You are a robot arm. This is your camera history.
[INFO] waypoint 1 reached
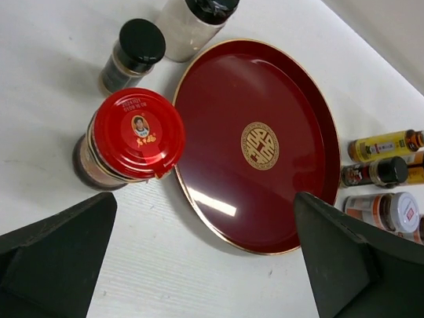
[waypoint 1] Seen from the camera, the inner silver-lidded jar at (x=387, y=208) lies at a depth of eighteen inches.
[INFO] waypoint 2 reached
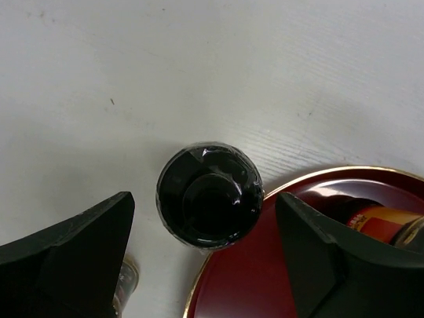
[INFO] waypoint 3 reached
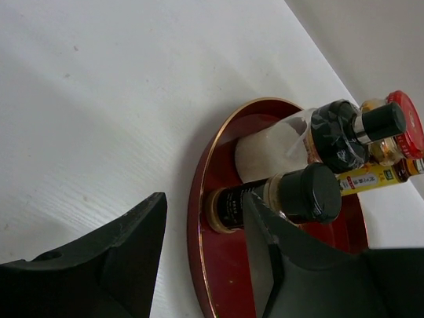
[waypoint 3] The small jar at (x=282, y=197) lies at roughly eight inches from the camera.
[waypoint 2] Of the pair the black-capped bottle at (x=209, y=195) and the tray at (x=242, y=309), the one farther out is the tray.
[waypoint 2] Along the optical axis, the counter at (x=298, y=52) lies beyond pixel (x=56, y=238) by eight inches.
